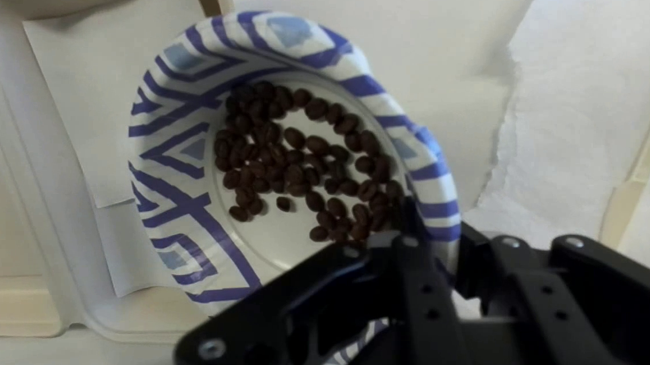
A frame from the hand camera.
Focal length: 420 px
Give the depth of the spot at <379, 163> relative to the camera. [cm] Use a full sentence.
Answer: The z-distance from the camera to the spot at <379, 163> is 17.2 centimeters.
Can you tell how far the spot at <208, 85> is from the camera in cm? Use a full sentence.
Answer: In camera coordinates, the spot at <208, 85> has a depth of 17.6 centimeters.
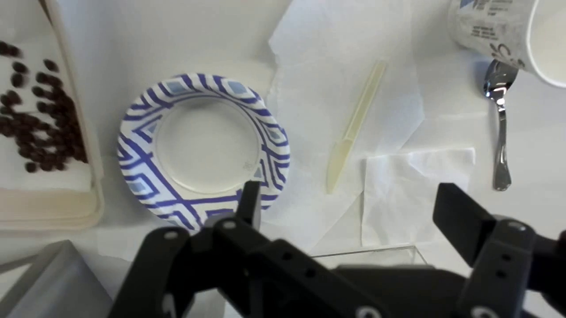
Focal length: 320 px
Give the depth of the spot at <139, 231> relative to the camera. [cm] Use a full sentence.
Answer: The z-distance from the camera to the spot at <139, 231> is 35.9 centimeters.
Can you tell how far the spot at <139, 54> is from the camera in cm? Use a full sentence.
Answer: In camera coordinates, the spot at <139, 54> has a depth of 28.3 centimeters.
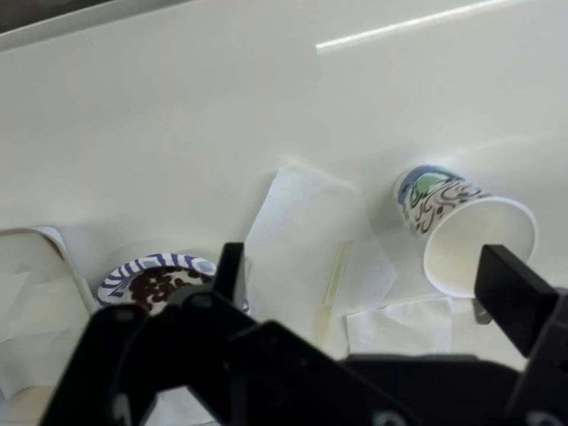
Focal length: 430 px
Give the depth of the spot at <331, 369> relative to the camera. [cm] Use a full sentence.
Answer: The z-distance from the camera to the spot at <331, 369> is 8.3 centimeters.
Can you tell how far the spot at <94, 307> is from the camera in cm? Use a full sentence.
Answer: In camera coordinates, the spot at <94, 307> has a depth of 39.1 centimeters.
